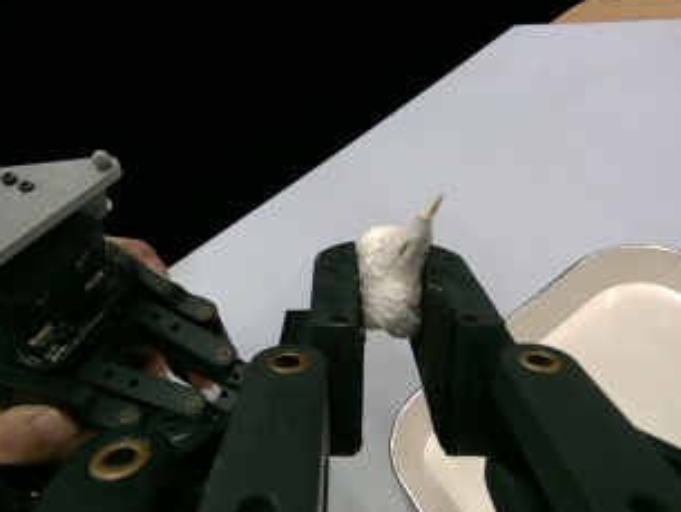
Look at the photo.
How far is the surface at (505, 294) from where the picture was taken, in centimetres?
25.7 centimetres
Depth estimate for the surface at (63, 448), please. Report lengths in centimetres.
17.6 centimetres
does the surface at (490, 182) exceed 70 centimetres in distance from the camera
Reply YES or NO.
NO
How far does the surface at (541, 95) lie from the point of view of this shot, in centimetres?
39.7 centimetres
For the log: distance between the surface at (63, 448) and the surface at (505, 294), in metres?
0.211 metres
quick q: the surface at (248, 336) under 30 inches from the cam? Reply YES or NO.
YES
